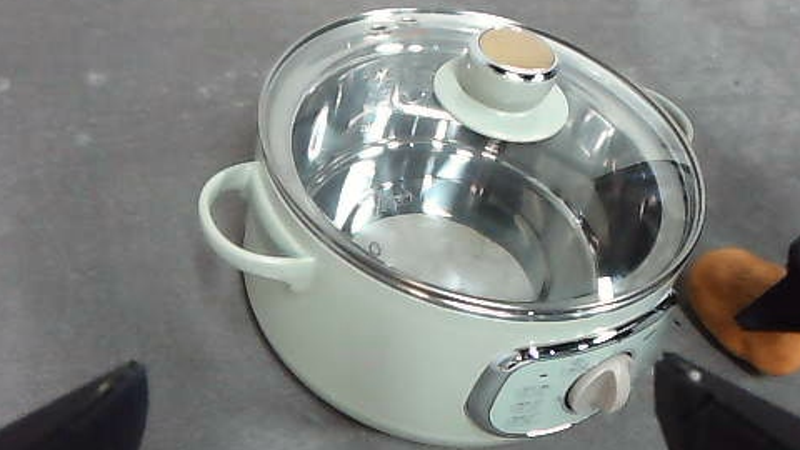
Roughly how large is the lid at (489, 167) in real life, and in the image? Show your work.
True span ≈ 23.3 cm
Edges: (265, 85), (693, 243)
Span in the image = sqrt((693 - 265)^2 + (243 - 85)^2) = 456 px
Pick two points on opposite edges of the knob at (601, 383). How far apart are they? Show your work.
True span ≈ 2.6 cm
Edges: (575, 383), (629, 383)
Span in the image = 629 - 575 = 54 px
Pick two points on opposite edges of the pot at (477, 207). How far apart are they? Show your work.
True span ≈ 23.3 cm
Edges: (258, 114), (659, 343)
Span in the image = sqrt((659 - 258)^2 + (343 - 114)^2) = 462 px
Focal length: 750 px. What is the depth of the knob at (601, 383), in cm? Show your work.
Depth = focal length * true span / span in the image = 750 * 2.6 / 54 = 36.1 cm
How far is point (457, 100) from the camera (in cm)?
37.0
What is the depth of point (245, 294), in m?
0.48
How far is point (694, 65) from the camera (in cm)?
76.7
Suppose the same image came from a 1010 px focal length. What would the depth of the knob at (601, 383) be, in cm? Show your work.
Depth = focal length * true span / span in the image = 1010 * 2.6 / 54 = 48.6 cm
